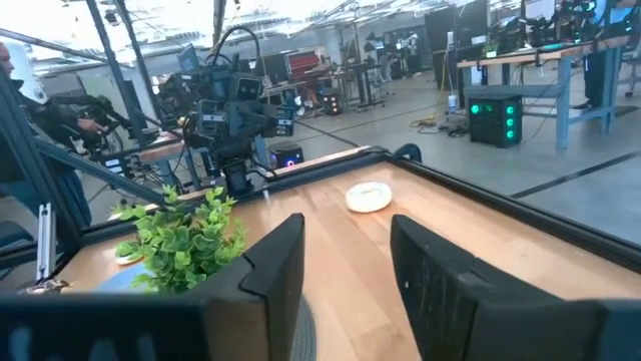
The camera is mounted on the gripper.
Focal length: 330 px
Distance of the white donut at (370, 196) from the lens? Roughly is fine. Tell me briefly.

About 0.6 m from the camera.

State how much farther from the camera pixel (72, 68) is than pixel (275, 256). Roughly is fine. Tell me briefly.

About 3.3 m further away.

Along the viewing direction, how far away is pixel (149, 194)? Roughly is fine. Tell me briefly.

0.7 m, roughly.

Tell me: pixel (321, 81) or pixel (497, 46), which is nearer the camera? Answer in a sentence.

I'd say pixel (497, 46).

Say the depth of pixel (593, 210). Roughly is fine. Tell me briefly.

2.0 m, roughly.

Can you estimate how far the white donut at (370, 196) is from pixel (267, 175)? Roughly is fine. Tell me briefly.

Roughly 0.3 m in a straight line.

